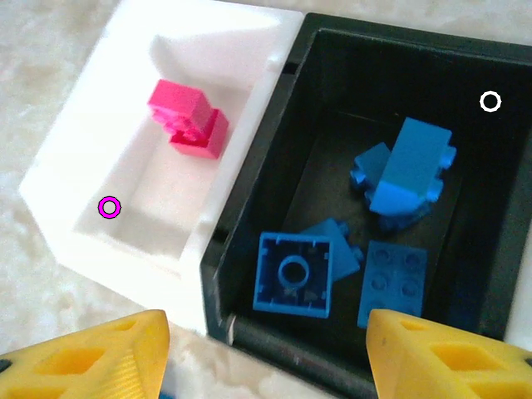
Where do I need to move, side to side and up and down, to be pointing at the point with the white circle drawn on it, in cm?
Right by 10.8cm and up by 4.9cm.

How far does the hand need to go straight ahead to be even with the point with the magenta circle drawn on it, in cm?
14.4cm.

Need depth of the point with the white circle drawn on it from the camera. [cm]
15.6cm.

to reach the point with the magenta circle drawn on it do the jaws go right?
No.

